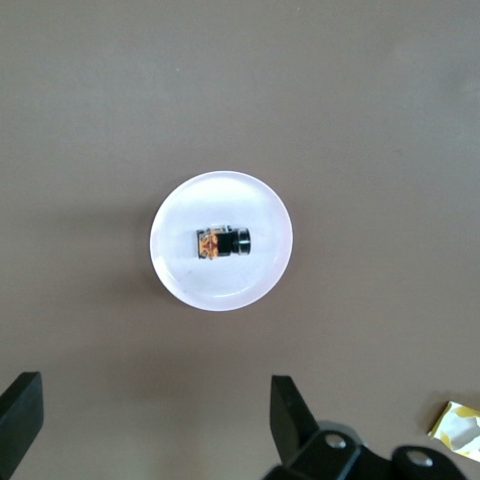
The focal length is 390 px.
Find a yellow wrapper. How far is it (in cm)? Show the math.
Position in the image: (468, 431)
Edge pixels: (461, 454), (479, 412)
Size in the image = √((479 - 461)² + (454 - 412)²) = 46 px
Actual size ≈ 7.3 cm
Distance from the camera = focal length × actual size / size in the image = 390 × 7.3 / 46 = 61.9 cm
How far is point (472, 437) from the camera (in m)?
0.603
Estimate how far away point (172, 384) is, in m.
0.564
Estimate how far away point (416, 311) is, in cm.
57.0
